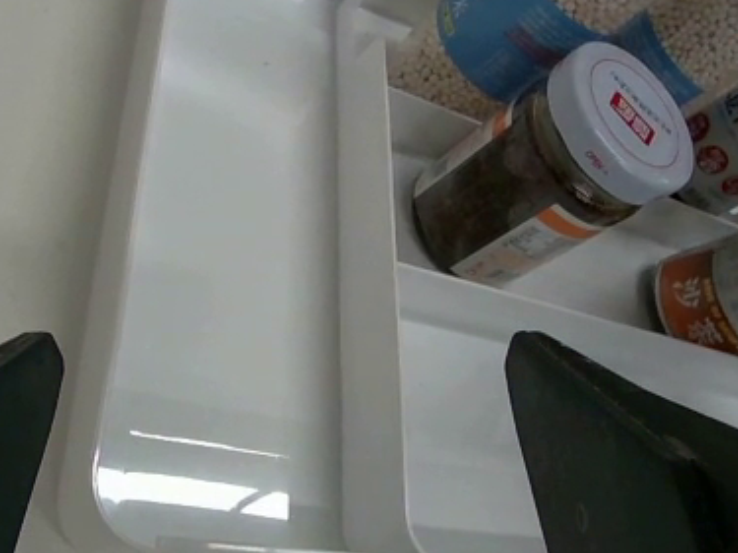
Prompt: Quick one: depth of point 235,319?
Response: about 26.9 cm

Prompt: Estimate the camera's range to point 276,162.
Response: about 30.7 cm

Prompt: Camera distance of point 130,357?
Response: about 24.2 cm

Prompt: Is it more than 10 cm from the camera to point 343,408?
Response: yep

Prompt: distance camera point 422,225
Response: about 33.2 cm

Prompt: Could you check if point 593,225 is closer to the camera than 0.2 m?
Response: nope

